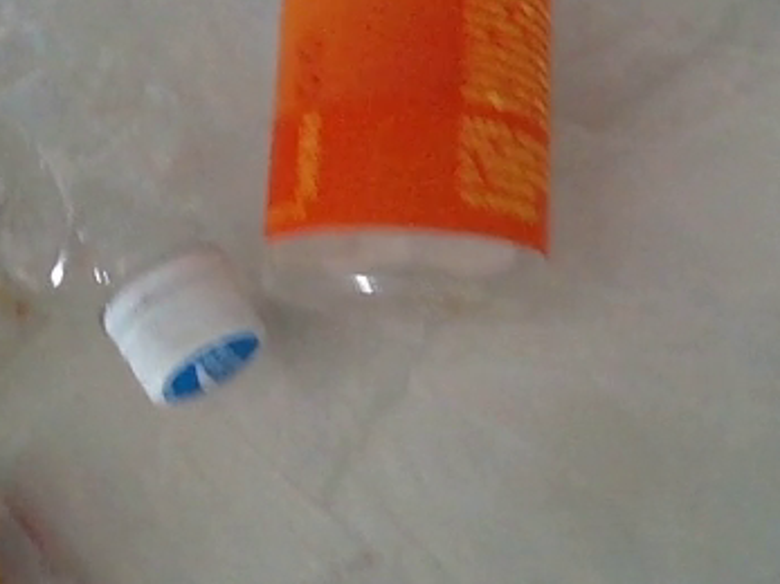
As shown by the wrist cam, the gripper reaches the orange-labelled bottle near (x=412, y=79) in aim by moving up.
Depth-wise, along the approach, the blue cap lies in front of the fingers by 0.09 m.
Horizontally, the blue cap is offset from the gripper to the left.
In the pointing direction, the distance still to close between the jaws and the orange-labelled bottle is 0.09 m.
